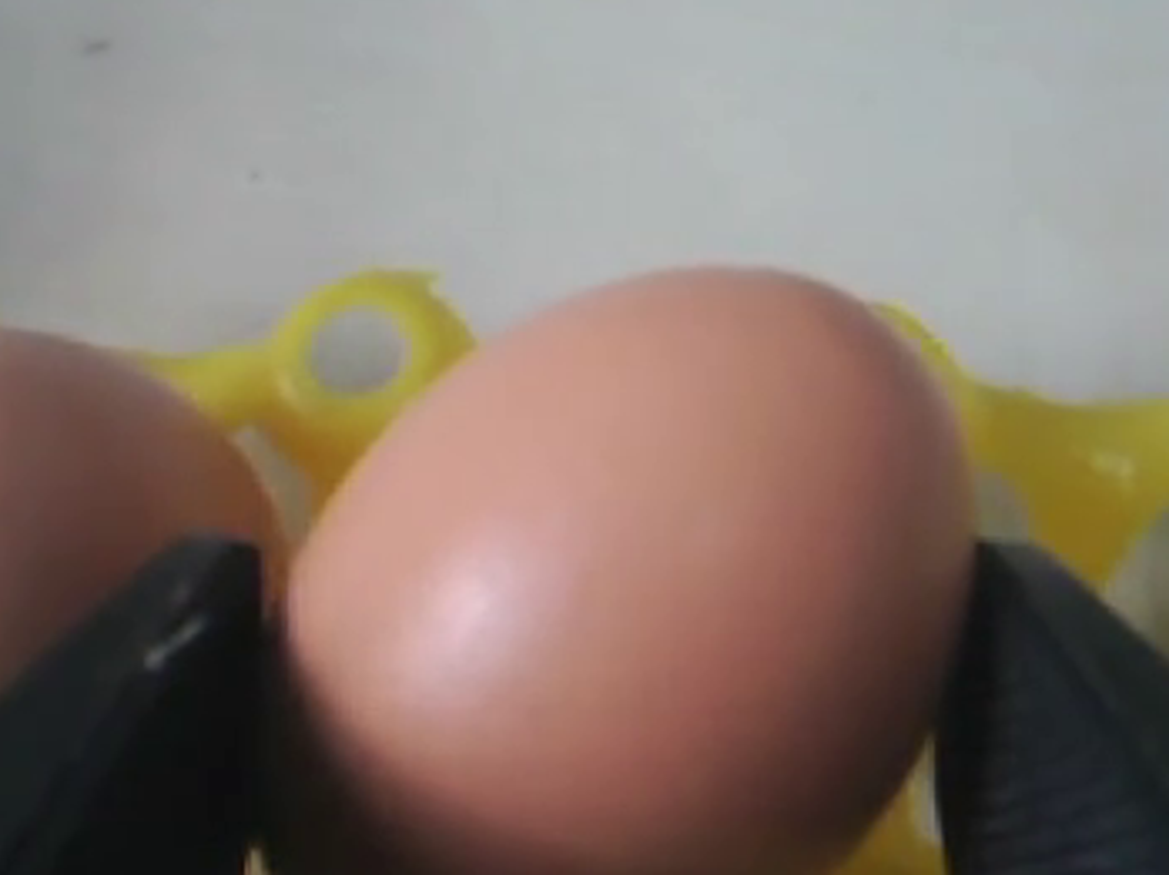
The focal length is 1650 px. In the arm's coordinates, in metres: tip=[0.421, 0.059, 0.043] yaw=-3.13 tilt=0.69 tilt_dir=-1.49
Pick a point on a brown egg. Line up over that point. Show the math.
Brown egg: pixel (628, 655)
Going straight down, the gripper lands at: (614, 652)
Offset right in the image ≈ 0.001 m
Offset up in the image ≈ -0.002 m
Image right, in the arm's axes = (cos(yaw), sin(yaw)) = (cos(-3.13), sin(-3.13)) = (-1.000, -0.012)
Image up, in the arm's axes = (-sin(yaw), cos(yaw)) = (0.012, -1.000)
Move = offset right * image right + offset up * image up = 0.001 * (-1.000, -0.012) + (-0.002) * (0.012, -1.000) = (-0.001, 0.002) m
New position = tip + move = (0.421, 0.059) + (-0.001, 0.002) = (0.420, 0.061) m
Distance to move = sqrt((-0.001)^2 + 0.002^2) = 0.002 m
Lined up before moving (within 0.02 m)? 0.002 < 0.02, so yes
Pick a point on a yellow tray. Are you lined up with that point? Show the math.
Yellow tray: pixel (1163, 487)
Going straight down, the gripper lands at: (614, 652)
Offset right in the image ≈ 0.055 m
Offset up in the image ≈ 0.022 m
Image right, in the arm's axes = (cos(yaw), sin(yaw)) = (cos(-3.13), sin(-3.13)) = (-1.000, -0.012)
Image up, in the arm's axes = (-sin(yaw), cos(yaw)) = (0.012, -1.000)
Move = offset right * image right + offset up * image up = 0.055 * (-1.000, -0.012) + 0.022 * (0.012, -1.000) = (-0.055, -0.023) m
New position = tip + move = (0.421, 0.059) + (-0.055, -0.023) = (0.366, 0.036) m
Distance to move = sqrt((-0.055)^2 + (-0.023)^2) = 0.060 m
Lined up (within 0.02 m)? 0.060 >= 0.02, so no
